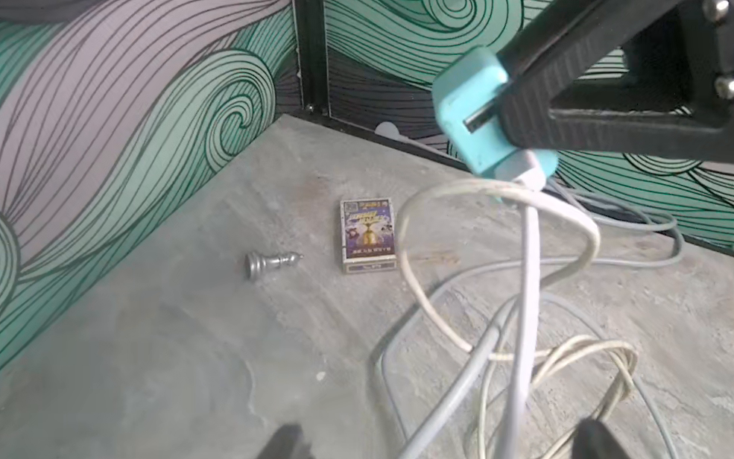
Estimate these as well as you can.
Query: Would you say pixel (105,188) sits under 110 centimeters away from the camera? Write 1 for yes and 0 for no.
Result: 1
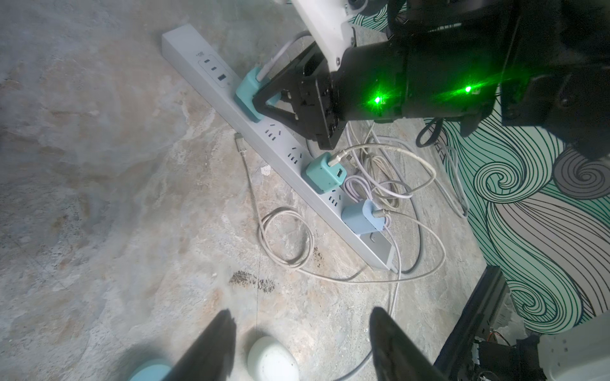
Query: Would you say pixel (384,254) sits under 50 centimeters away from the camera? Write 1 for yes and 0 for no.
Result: 1
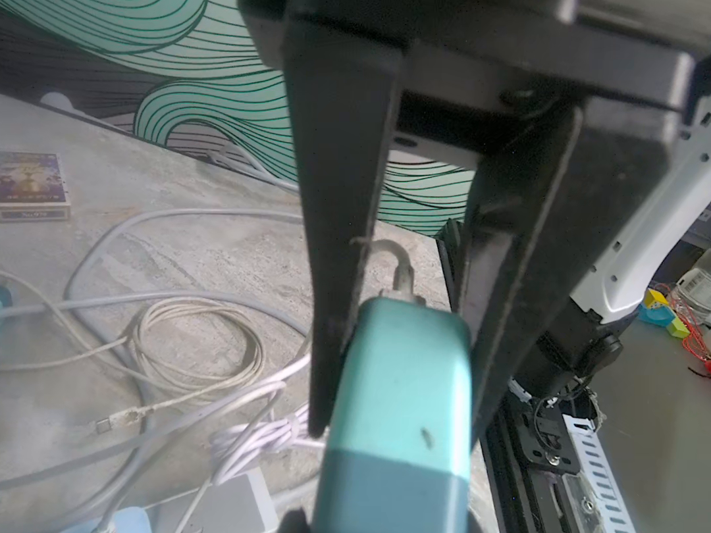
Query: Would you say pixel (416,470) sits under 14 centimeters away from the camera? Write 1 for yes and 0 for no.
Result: 1
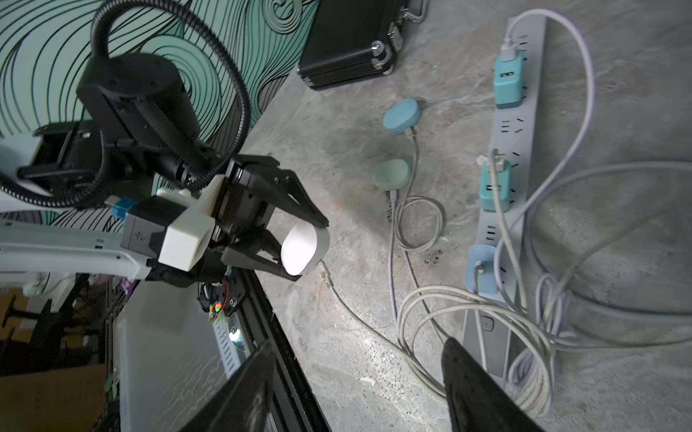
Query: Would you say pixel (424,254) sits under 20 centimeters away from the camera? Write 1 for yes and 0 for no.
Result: 0
